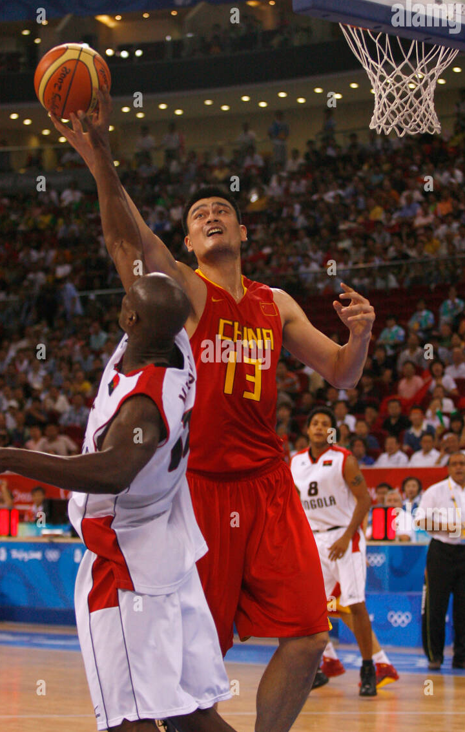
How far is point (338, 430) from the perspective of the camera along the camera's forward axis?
510 inches

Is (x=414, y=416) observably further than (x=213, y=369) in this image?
Yes

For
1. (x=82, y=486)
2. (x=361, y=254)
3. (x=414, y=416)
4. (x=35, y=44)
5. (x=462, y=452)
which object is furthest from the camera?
(x=35, y=44)

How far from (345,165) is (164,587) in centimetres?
1907

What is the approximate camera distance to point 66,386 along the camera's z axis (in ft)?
58.8

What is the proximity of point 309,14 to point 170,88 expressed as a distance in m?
18.9

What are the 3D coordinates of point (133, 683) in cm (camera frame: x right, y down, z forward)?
(-29, 92, 310)

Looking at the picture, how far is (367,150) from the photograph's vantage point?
21.5 meters

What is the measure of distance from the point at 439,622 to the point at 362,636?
1.70 m

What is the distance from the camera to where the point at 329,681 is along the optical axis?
9.33 metres

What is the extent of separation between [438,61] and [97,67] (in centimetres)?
289

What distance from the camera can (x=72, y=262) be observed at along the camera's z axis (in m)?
21.9

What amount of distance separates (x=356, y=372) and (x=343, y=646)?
25.6ft

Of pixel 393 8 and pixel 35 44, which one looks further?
pixel 35 44

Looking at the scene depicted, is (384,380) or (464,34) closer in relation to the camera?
(464,34)

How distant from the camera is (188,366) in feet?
11.2

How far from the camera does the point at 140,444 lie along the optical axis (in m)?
3.05

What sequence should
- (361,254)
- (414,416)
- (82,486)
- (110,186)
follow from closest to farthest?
1. (82,486)
2. (110,186)
3. (414,416)
4. (361,254)

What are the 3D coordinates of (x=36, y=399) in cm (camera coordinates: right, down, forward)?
(-327, 56, 1791)

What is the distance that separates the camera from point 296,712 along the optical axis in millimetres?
4139

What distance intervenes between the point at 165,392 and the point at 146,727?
97 cm

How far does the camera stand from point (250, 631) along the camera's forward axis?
161 inches

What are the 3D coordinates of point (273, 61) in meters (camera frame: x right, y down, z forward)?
(0.88, -6.54, 23.10)
